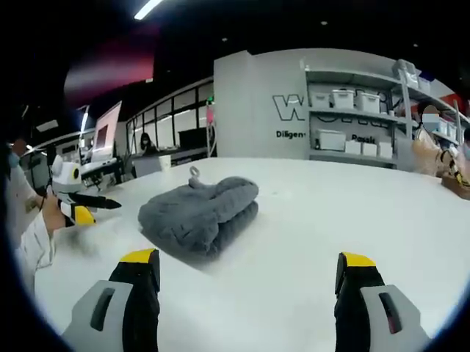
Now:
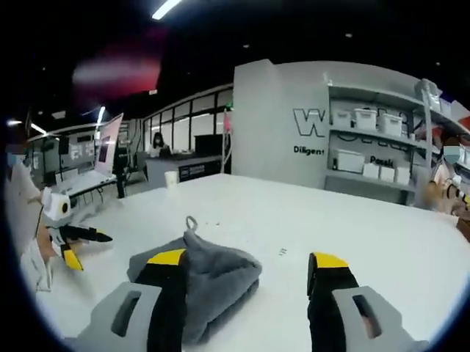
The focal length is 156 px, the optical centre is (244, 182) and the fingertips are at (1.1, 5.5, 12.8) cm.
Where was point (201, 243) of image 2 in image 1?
[204, 185]
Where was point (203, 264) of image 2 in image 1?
[208, 194]
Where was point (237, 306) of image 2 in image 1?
[242, 225]
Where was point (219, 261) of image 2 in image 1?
[221, 185]
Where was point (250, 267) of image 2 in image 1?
[248, 185]
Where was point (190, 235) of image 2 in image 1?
[194, 180]
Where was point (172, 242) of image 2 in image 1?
[178, 188]
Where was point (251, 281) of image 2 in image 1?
[251, 196]
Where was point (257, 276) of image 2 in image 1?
[255, 193]
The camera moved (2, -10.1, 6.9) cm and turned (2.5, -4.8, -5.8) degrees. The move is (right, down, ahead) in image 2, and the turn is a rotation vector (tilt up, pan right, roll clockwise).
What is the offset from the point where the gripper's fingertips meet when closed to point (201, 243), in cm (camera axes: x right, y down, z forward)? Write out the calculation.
In image 1: (204, 185)
Lens distortion: too large to triangulate
Depth ≈ 26.1 cm
Right of the camera ≈ -7.7 cm
Down from the camera ≈ 11.1 cm
From the fingertips = (right, down, depth) - fingertips = (-7.7, 11.1, 26.1) - (1.1, 5.5, 12.8) = (-8.8, 5.6, 13.3) cm
Between the fingers? no
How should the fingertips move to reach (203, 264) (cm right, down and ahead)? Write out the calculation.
In image 1: (208, 194)
Lens distortion: too large to triangulate
Depth ≈ 21.4 cm
Right of the camera ≈ -6.3 cm
Down from the camera ≈ 12.8 cm
From the fingertips = (right, down, depth) - fingertips = (-6.3, 12.8, 21.4) - (1.1, 5.5, 12.8) = (-7.4, 7.3, 8.6) cm
Between the fingers? no
